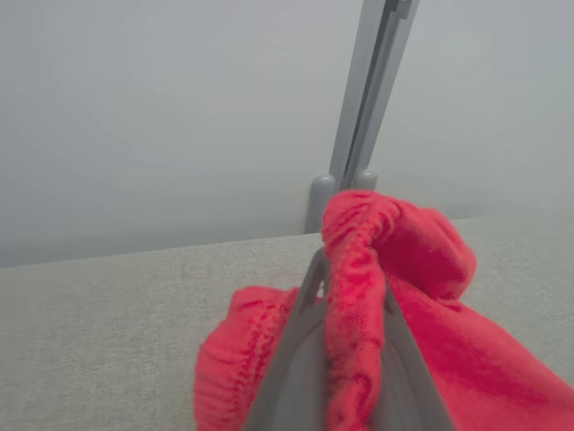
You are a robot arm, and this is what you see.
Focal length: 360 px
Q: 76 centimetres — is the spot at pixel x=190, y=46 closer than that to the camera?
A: yes
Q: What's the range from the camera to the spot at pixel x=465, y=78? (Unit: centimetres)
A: 50.1
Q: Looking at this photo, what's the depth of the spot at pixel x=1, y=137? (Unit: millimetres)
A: 406
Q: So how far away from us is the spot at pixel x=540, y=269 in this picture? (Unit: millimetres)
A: 273
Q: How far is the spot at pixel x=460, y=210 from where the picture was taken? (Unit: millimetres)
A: 700
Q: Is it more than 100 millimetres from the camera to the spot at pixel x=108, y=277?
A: yes
